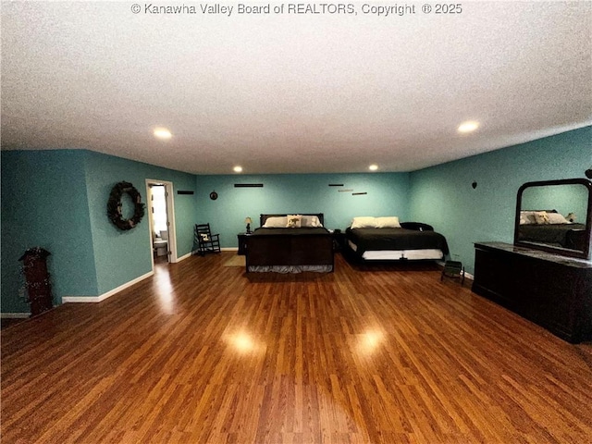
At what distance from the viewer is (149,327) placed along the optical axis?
2.71m

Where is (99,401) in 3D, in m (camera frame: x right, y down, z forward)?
(-1.45, 1.32, 1.69)

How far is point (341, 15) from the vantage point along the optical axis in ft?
3.24

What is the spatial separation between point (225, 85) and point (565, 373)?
3467mm

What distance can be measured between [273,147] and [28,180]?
141 inches

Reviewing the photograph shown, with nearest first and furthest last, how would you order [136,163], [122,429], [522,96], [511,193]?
[122,429] → [522,96] → [511,193] → [136,163]

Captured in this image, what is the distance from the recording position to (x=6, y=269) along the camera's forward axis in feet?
11.5

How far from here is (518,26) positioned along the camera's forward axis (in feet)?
3.43

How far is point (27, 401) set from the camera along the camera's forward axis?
1.69 metres

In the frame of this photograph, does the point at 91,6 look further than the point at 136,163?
No

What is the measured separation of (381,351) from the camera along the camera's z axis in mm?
2195

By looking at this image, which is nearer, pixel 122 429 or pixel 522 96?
pixel 122 429

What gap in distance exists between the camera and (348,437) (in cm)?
140

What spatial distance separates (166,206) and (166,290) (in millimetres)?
2449

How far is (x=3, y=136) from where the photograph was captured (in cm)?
257

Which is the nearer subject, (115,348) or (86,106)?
(86,106)

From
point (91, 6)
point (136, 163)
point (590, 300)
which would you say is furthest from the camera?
point (136, 163)

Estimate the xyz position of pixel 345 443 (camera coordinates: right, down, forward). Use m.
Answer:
(0.29, 1.32, 1.37)

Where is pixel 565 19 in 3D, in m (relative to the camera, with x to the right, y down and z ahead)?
(1.19, -0.89, 1.01)

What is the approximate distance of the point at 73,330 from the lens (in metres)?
2.68

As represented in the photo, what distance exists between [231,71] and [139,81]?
628mm

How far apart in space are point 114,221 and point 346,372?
4022mm

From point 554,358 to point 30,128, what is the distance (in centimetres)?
547
